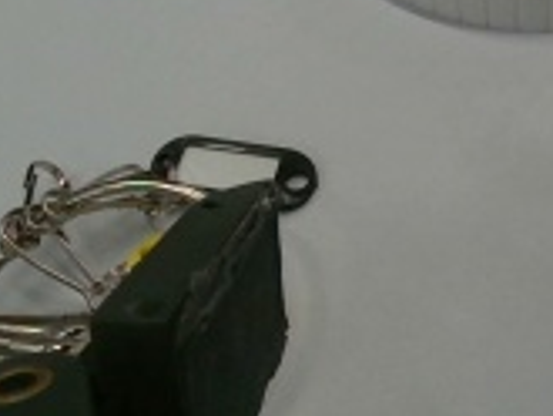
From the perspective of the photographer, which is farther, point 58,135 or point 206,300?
point 58,135

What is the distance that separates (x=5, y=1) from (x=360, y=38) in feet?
0.485

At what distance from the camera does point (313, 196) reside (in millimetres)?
214

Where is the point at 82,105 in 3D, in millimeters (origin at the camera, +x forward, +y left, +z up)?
(263, 63, 34)

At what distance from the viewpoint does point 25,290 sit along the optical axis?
22.2 cm

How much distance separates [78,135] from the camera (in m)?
0.255

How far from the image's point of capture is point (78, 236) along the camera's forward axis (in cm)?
22.8

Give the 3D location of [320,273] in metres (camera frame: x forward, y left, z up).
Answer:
(0.198, -0.012, -0.017)

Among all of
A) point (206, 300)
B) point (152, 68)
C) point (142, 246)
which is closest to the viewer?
point (206, 300)

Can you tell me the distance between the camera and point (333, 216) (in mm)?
208

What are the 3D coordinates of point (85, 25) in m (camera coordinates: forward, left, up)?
(0.290, 0.068, 0.068)

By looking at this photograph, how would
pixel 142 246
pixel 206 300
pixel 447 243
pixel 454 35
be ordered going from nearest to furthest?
pixel 206 300 < pixel 447 243 < pixel 142 246 < pixel 454 35

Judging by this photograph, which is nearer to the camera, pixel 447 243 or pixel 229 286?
pixel 229 286

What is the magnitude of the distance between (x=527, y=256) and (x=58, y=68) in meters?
0.180

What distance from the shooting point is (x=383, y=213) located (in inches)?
8.02

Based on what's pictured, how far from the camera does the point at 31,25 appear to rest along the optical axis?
0.298 meters

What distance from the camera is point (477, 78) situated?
22.5cm

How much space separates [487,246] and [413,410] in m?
0.048

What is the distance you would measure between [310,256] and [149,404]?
134 mm

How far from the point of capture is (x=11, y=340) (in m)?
0.201

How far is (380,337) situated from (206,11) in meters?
0.151

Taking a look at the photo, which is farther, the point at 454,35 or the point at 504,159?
the point at 454,35

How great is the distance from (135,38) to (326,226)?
4.60 inches
